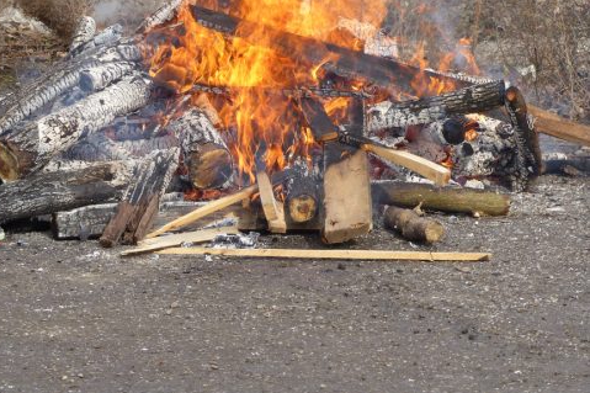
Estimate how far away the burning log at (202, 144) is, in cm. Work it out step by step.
Endpoints: (191, 108), (214, 190)
Actual size ≈ 38.4 cm
Apparent size = √((214 − 191)² + (190 − 108)²) = 85 px
Focal length ≈ 2470 px
Distance from the camera = focal length × actual size ÷ apparent size = 2470 × 38.4 ÷ 85 = 1115.9 cm
